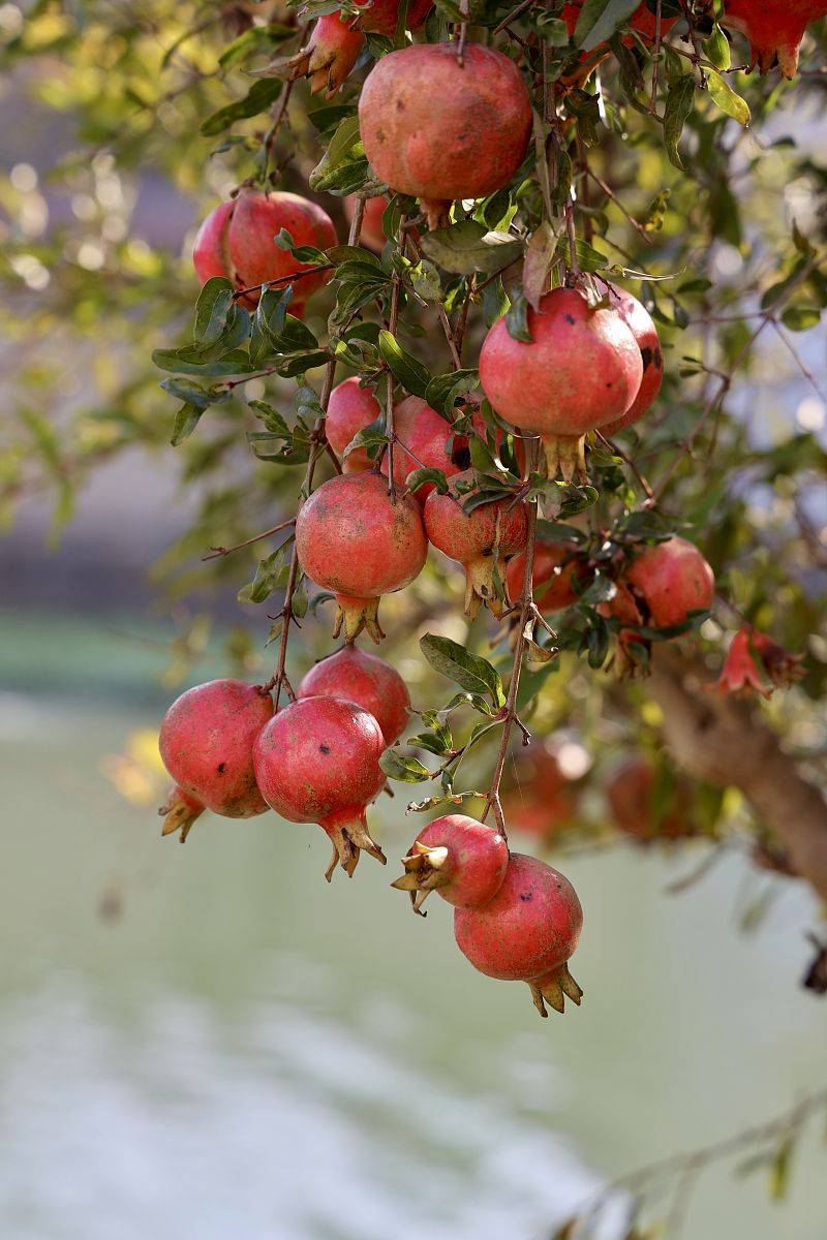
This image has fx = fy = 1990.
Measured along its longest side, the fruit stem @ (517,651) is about 8 inches.
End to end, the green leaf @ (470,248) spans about 2 inches.
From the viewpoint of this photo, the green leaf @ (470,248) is 39 inches away.
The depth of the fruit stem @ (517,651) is 39 inches.
